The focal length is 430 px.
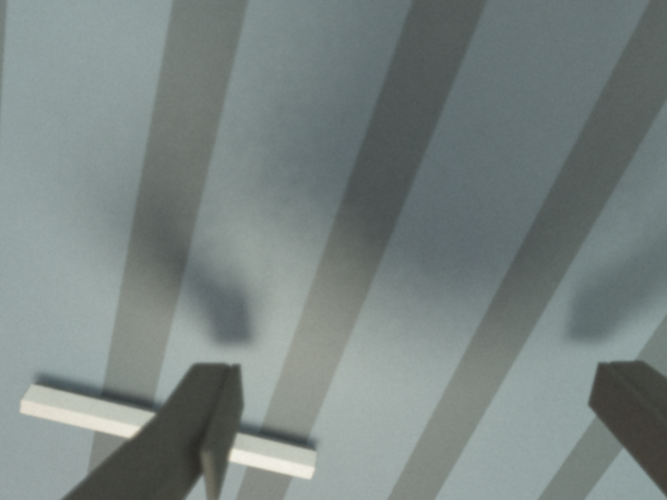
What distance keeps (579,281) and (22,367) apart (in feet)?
0.49

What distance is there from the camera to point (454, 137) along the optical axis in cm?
9.5

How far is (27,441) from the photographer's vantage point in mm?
123

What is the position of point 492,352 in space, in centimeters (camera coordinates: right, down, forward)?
(4.3, 2.8, 11.5)

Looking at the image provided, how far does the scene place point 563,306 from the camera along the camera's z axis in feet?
0.36

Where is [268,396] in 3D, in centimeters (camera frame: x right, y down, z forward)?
(-1.8, 4.1, 11.9)

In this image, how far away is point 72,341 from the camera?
4.39 inches

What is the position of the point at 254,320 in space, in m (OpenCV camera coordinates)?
(-0.021, 0.018, 0.110)

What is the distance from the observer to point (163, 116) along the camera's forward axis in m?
0.09

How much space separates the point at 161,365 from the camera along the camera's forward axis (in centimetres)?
11.5

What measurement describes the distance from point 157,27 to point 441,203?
0.07 meters

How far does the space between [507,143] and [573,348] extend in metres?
0.06

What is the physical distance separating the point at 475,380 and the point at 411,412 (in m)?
0.02

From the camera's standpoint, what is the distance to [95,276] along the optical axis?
0.10 meters

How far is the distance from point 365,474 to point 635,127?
117 millimetres

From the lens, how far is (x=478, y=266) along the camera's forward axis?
0.11 metres

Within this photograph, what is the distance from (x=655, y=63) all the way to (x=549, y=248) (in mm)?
44

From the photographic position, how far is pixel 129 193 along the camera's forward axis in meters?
0.10
